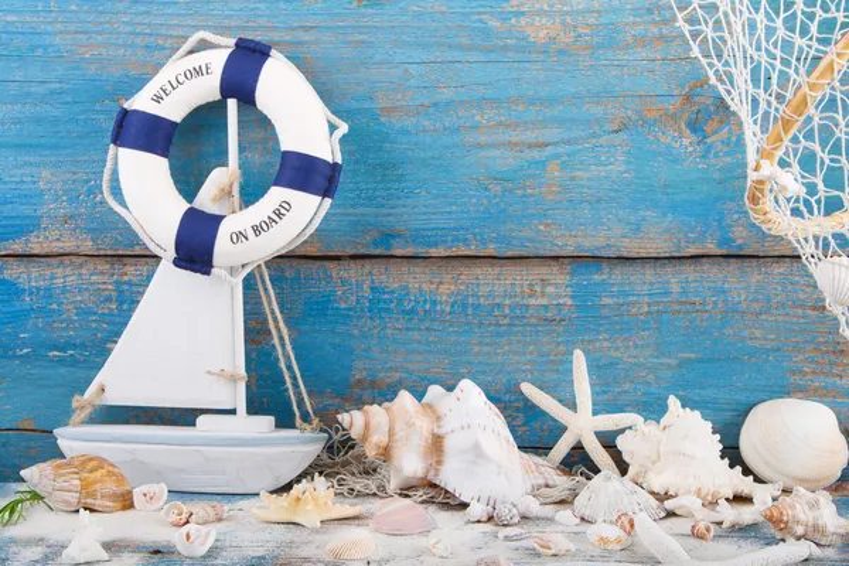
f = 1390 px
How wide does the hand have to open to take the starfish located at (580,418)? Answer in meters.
0.085

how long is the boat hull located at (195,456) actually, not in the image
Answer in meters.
0.160

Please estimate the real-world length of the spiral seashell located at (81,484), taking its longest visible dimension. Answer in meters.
0.068

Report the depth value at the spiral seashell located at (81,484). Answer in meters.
0.848

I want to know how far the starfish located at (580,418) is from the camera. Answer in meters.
0.924

